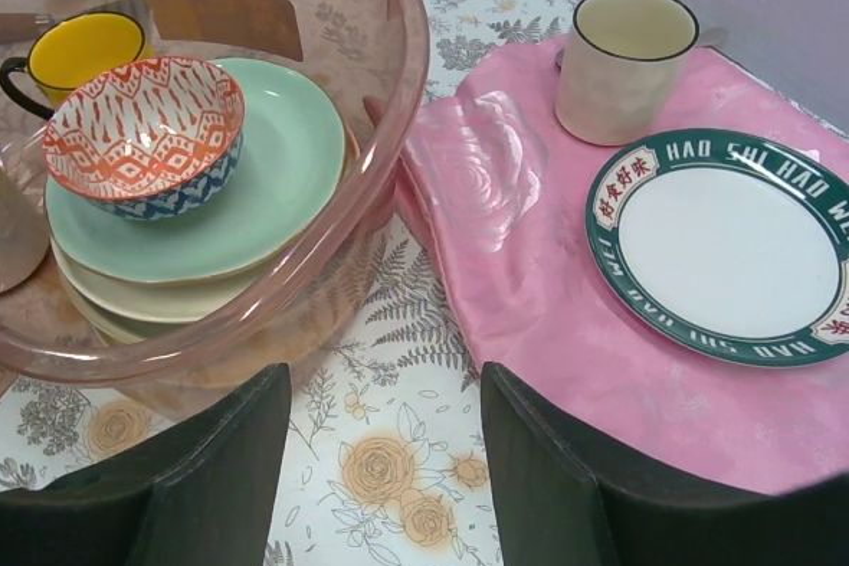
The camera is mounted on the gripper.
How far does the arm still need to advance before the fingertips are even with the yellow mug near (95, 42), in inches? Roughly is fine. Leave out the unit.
14
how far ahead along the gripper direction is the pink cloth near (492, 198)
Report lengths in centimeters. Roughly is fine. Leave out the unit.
26
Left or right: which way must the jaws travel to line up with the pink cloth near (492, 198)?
right
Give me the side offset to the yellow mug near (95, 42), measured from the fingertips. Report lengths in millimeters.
left 229
